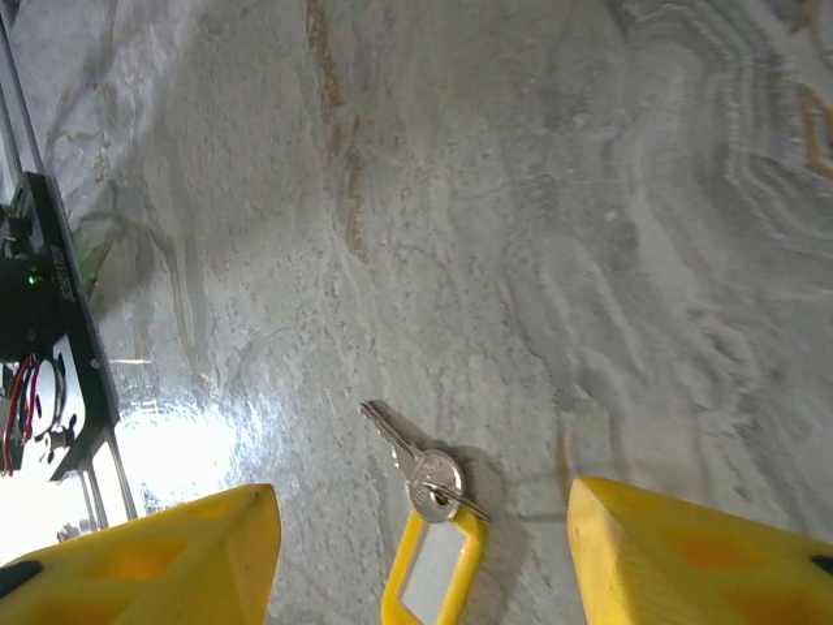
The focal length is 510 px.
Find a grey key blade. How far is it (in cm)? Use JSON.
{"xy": [406, 455], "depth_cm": 14.1}
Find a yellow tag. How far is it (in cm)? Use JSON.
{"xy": [437, 559], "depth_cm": 13.2}
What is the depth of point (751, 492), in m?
0.09
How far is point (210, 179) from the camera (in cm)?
21.2
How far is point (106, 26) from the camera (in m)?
0.29
